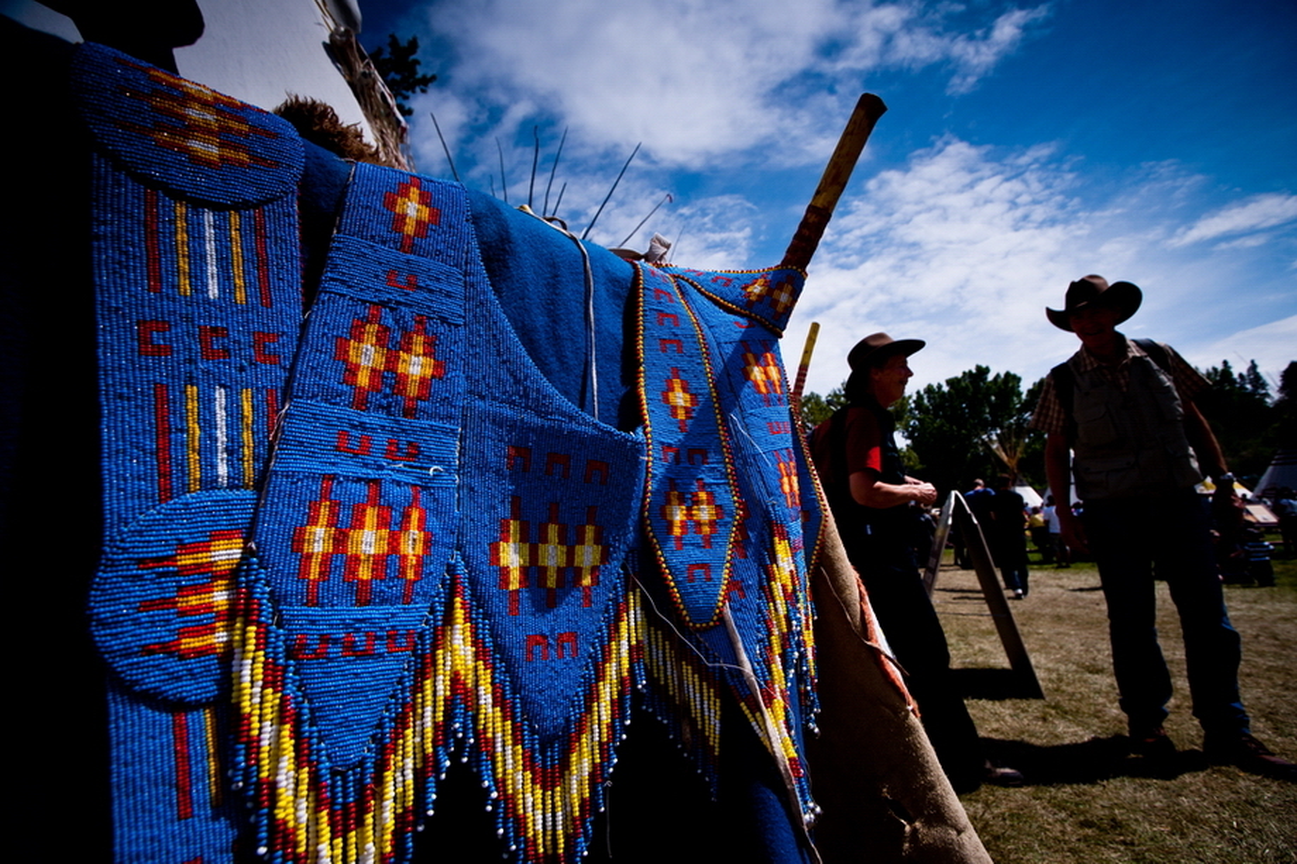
distance between the dark jeans at (918, 647) and the wooden a-frame stand at (987, 588) ... 1.2 m
dist the man in cowboy hat at (888, 548) to the surface at (241, 176) ... 2.3 m
Euclidean distance the surface at (666, 489) to the surface at (40, 181) ... 1.2 m
less depth (the surface at (40, 181) vs the dark jeans at (918, 647)) ... the surface at (40, 181)
estimated depth of the man in cowboy hat at (888, 548) ... 2.6 m
depth reading for the wooden a-frame stand ... 3.5 m
